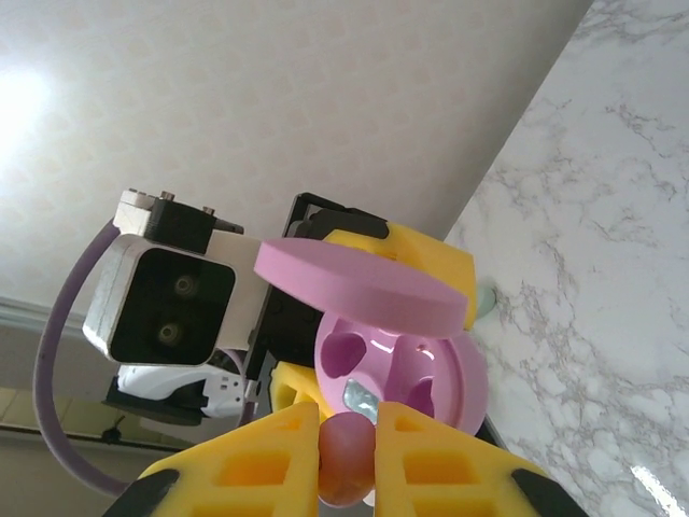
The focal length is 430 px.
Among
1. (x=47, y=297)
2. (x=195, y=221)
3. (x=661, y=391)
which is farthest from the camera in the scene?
(x=47, y=297)

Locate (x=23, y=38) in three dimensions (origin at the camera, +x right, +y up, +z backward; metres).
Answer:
(-0.387, 0.269, -0.508)

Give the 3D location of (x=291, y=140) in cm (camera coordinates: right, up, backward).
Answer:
(-8.1, 18.4, -64.4)

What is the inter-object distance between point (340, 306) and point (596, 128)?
21.68 inches

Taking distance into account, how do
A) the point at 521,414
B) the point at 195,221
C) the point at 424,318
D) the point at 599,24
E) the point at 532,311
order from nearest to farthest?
the point at 424,318, the point at 195,221, the point at 521,414, the point at 532,311, the point at 599,24

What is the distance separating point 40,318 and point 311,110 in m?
0.567

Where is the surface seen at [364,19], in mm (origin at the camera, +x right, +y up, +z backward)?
(27, 335, -584)

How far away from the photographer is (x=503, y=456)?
0.067m

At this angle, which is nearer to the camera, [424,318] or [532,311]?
[424,318]

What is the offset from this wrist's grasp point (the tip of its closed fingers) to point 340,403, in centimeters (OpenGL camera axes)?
(-0.2, -0.6, -3.1)

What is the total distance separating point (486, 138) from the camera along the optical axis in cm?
71.6

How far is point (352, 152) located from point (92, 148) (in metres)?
0.376

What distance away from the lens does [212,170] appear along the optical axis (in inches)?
25.25

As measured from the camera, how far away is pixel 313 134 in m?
0.647

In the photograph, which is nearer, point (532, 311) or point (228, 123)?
point (532, 311)

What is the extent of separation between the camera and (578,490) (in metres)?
0.400

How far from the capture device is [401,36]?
0.606 m

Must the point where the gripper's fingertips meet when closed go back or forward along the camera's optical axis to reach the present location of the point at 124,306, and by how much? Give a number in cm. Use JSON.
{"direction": "forward", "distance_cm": 4.2}

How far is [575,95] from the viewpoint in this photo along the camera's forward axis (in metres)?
0.555

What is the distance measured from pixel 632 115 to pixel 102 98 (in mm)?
649

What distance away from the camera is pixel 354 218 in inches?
5.77

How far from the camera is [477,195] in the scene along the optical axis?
68.0 cm

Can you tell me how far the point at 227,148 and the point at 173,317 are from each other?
52.9 centimetres

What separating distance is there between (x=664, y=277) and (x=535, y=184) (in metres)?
0.222

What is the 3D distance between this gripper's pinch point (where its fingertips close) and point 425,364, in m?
0.025

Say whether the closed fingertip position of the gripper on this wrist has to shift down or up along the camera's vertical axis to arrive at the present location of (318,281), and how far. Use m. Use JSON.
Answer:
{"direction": "up", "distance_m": 0.032}
